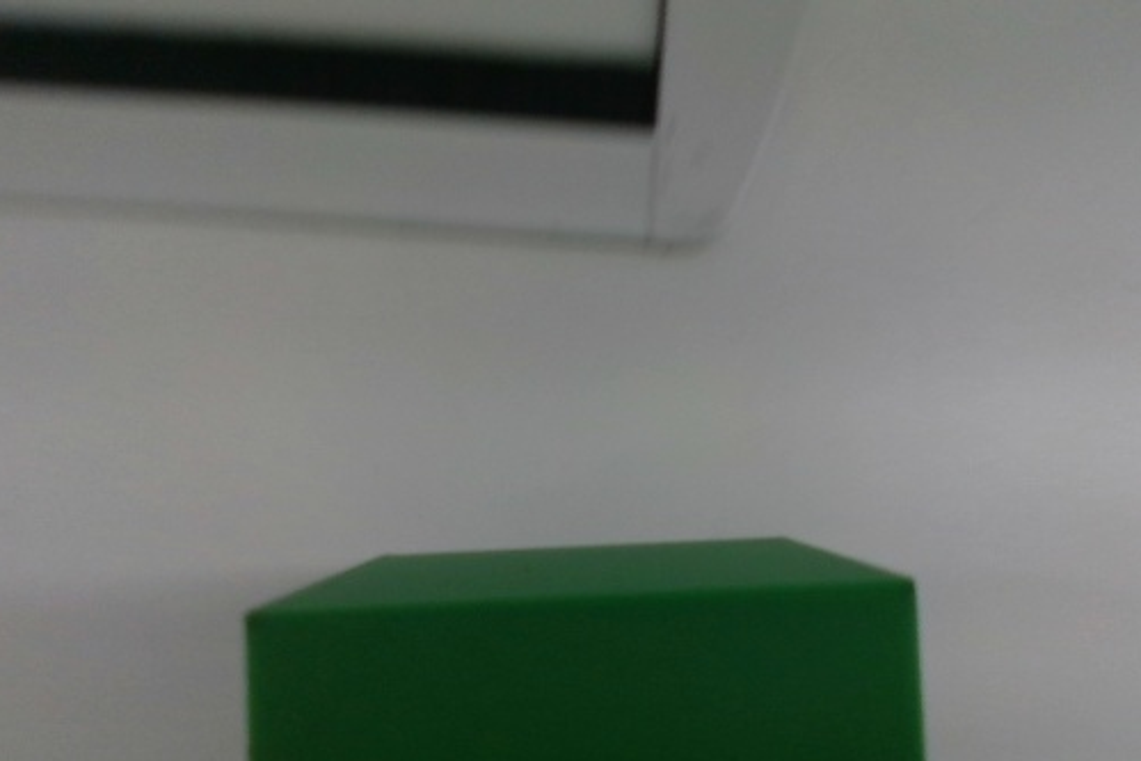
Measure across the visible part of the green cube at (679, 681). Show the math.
Physical size ≈ 6.9 cm
Edge pixels: (250, 681), (918, 681)
Size in pixels = 918 − 250 = 668 px
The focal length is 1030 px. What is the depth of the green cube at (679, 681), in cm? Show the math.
Depth = focal length × physical size / size in pixels = 1030 × 6.9 / 668 = 10.6 cm
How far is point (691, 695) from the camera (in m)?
0.102
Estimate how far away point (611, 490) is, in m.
0.170
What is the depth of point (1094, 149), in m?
0.170
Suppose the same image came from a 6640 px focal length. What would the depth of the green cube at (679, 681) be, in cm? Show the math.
Depth = focal length × physical size / size in pixels = 6640 × 6.9 / 668 = 68.6 cm
